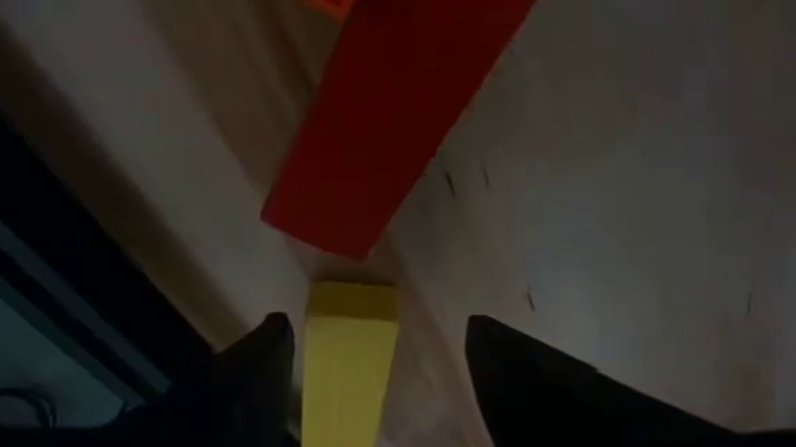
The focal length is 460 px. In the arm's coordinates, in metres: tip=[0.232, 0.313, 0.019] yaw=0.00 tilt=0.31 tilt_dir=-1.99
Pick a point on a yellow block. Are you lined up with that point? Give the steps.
Yellow block: at (353, 315)
Where the gripper would land: (392, 323)
Gap right in the picture ≈ -0.010 m
Gap up in the picture ≈ 0.002 m
Picture right, in the arm's axes = (cos(yaw), sin(yaw)) = (cos(0.00), sin(0.00)) = (1.000, 0.000)
Picture up, in the arm's axes = (-sin(yaw), cos(yaw)) = (0.000, 1.000)
Move = gap right · picture right + gap up · picture up = -0.010 · (1.000, 0.000) + 0.002 · (0.000, 1.000) = (-0.010, 0.002) m
Target = tip + move = (0.232, 0.313) + (-0.010, 0.002) = (0.222, 0.315) m
Length of the move = √((-0.010)² + 0.002²) = 0.010 m
Lined up (within 0.02 m)? 0.010 < 0.02, so yes
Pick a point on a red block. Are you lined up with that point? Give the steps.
Red block: at (419, 47)
Where the gripper would land: (392, 323)
Gap right in the picture ≈ 0.001 m
Gap up in the picture ≈ 0.064 m
Picture right, in the arm's axes = (cos(yaw), sin(yaw)) = (cos(0.00), sin(0.00)) = (1.000, 0.000)
Picture up, in the arm's axes = (-sin(yaw), cos(yaw)) = (0.000, 1.000)
Move = gap right · picture right + gap up · picture up = 0.001 · (1.000, 0.000) + 0.064 · (0.000, 1.000) = (0.001, 0.064) m
Target = tip + move = (0.232, 0.313) + (0.001, 0.064) = (0.233, 0.377) m
Length of the move = √(0.001² + 0.064²) = 0.064 m
Lined up (within 0.02 m)? 0.064 ≥ 0.02, so no
